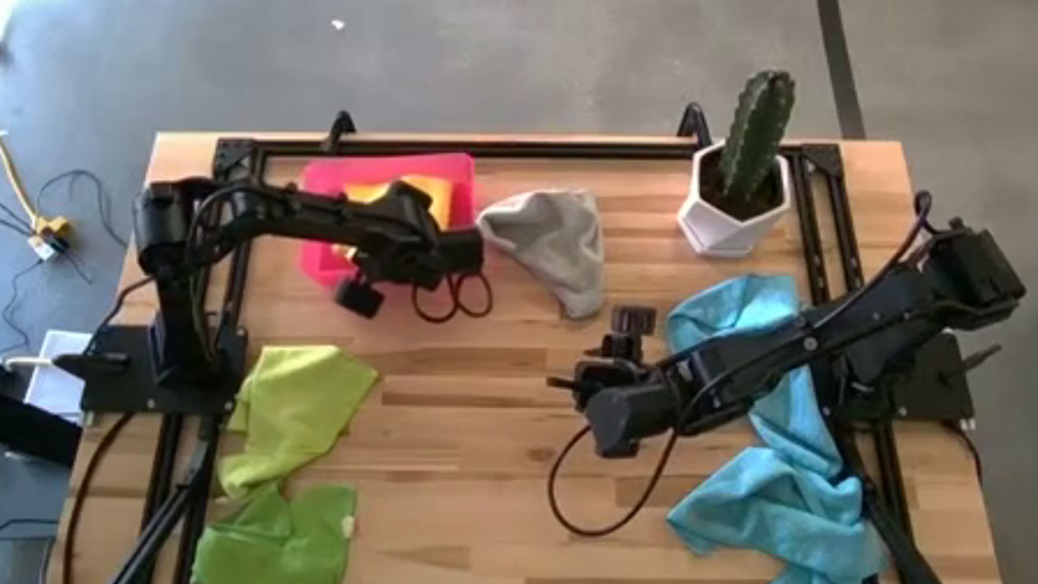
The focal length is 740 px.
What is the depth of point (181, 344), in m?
0.891
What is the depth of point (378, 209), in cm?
82.2
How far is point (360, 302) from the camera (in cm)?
99.9
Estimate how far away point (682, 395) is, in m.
0.739
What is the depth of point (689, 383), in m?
0.775
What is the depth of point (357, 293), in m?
0.996
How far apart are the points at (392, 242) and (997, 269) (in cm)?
59.0
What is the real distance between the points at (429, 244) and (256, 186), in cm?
20.4
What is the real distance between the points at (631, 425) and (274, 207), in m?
0.410
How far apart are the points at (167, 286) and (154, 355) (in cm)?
22.6
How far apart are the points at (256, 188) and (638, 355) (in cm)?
46.9
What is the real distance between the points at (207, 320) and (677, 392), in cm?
57.7
